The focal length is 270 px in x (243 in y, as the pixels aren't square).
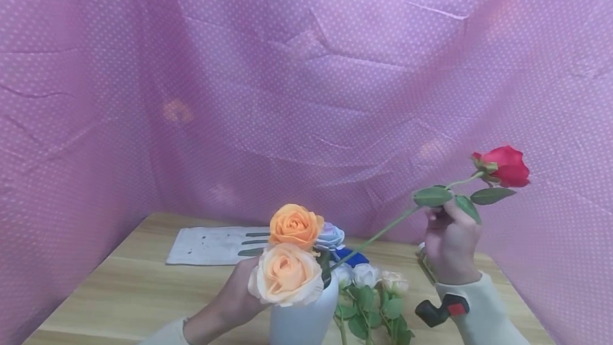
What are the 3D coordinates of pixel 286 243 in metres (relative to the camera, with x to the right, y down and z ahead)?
(-0.023, 0.088, 0.310)

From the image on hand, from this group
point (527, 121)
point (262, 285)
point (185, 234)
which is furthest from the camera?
point (185, 234)

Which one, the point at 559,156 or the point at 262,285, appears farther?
the point at 559,156

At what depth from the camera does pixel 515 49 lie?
51.6 cm

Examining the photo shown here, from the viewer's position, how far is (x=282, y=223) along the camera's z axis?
32.8cm

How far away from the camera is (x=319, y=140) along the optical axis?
572 millimetres

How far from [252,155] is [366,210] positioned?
1.088ft

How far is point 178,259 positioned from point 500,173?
0.69 m

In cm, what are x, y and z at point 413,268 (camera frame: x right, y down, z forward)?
(26.2, 25.8, 66.4)

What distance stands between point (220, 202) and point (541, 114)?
0.81m

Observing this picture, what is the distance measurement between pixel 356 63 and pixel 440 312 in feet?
1.49

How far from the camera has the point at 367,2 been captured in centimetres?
44.7

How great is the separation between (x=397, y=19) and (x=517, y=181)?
353 mm

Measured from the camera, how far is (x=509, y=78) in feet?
1.79

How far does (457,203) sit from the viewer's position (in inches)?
15.62

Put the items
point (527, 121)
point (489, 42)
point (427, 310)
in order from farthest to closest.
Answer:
point (527, 121), point (489, 42), point (427, 310)

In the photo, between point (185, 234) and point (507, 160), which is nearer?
point (507, 160)

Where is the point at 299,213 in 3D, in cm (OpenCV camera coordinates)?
(-0.8, 5.5, 33.1)

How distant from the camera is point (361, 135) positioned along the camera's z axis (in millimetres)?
571

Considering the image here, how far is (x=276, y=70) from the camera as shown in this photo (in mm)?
506

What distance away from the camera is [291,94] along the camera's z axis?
0.53 m

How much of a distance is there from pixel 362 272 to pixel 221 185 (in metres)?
0.41

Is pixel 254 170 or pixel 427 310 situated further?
pixel 254 170
